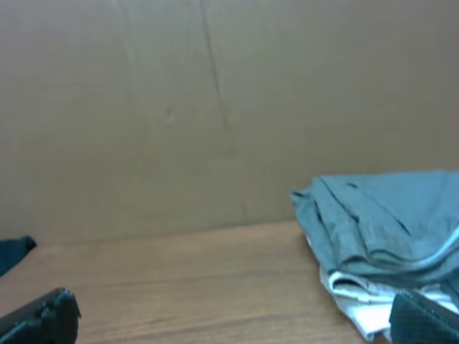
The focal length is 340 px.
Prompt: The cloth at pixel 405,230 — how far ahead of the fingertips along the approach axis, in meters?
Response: 0.304

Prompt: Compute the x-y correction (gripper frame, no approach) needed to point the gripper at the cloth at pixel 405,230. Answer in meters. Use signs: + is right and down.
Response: [0.224, 0.167]

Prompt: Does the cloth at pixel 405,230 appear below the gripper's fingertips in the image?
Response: no

